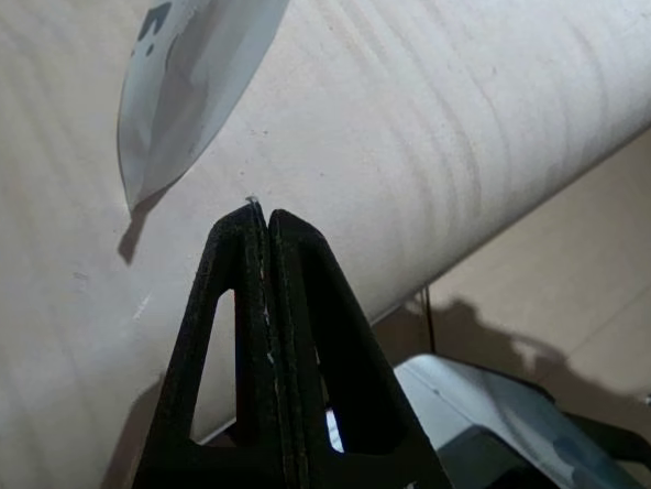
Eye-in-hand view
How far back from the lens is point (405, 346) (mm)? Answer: Approx. 1070 mm
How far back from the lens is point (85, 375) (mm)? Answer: Approx. 180 mm
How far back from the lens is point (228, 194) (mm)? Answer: Approx. 213 mm
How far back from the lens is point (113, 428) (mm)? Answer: Approx. 183 mm
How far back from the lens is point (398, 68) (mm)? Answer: Approx. 253 mm
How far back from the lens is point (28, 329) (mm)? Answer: Approx. 178 mm
